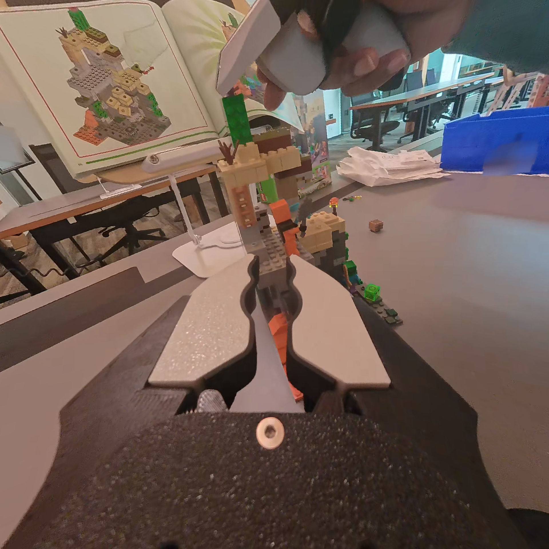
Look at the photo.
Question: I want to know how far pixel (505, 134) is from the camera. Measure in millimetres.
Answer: 474 millimetres

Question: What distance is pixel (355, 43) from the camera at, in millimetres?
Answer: 164 millimetres

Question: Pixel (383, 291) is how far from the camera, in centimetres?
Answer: 27.2 centimetres

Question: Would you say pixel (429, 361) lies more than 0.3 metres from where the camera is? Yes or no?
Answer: no

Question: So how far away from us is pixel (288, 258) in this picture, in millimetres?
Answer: 120 millimetres

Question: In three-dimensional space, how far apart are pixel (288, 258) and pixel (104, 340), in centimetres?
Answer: 29.3 centimetres

